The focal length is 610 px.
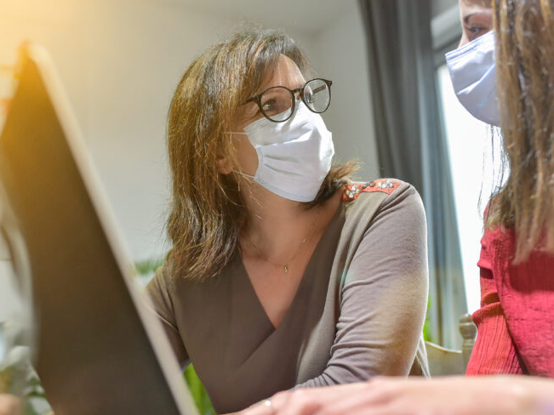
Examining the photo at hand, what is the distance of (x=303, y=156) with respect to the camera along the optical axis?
3.76 feet

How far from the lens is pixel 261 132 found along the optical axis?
3.78ft

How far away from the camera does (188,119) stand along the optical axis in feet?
3.93

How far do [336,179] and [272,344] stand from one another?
1.18 feet

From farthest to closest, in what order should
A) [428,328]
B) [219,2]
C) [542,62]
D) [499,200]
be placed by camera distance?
1. [219,2]
2. [428,328]
3. [499,200]
4. [542,62]

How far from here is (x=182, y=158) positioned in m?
1.23

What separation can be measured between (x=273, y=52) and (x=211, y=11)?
182 centimetres

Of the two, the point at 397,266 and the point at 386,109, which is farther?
the point at 386,109

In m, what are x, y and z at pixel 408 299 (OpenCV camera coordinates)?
(0.22, 0.15, 0.99)

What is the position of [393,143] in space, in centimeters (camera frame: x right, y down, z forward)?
(50, -27, 263)

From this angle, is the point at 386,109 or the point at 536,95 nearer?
the point at 536,95

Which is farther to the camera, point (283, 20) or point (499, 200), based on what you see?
point (283, 20)

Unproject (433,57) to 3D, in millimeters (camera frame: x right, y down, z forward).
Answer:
(658, -630, 2587)

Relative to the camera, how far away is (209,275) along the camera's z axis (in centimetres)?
113

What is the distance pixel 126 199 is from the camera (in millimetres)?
2888

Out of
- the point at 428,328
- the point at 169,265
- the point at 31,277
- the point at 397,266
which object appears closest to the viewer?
the point at 31,277

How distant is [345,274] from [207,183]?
1.14 feet

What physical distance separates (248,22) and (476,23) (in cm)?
58

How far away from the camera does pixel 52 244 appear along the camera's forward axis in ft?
1.30

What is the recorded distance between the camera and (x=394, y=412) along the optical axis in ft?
1.30

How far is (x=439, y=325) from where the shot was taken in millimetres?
2367

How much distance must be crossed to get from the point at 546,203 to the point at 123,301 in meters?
0.47

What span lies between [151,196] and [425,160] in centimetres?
125
